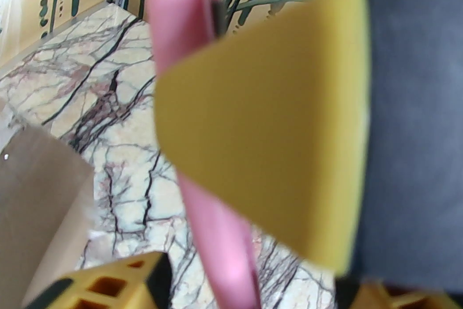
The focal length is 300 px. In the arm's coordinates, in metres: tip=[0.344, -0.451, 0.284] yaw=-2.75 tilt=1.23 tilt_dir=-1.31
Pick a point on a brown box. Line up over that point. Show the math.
Brown box: at (45, 183)
Where the gripper would land: (159, 306)
Error right in the picture ≈ -0.109 m
Error up in the picture ≈ 0.051 m
Picture right, in the arm's axes = (cos(yaw), sin(yaw)) = (cos(-2.75), sin(-2.75)) = (-0.924, -0.382)
Picture up, in the arm's axes = (-sin(yaw), cos(yaw)) = (0.382, -0.924)
Move = error right × picture right + error up × picture up = -0.109 × (-0.924, -0.382) + 0.051 × (0.382, -0.924) = (0.120, -0.005) m
Target = tip + move = (0.344, -0.451) + (0.120, -0.005) = (0.464, -0.456) m
Distance to move = √(0.120² + (-0.005)²) = 0.120 m
Lined up before the move (within 0.02 m)? 0.120 ≥ 0.02, so no
